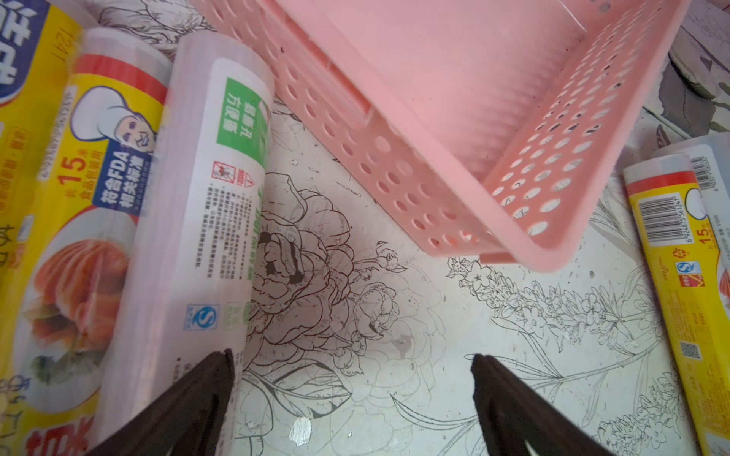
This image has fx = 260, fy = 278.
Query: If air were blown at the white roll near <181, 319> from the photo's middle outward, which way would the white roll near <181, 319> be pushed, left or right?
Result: Left.
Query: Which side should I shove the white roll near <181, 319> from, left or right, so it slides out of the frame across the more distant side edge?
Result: Left.
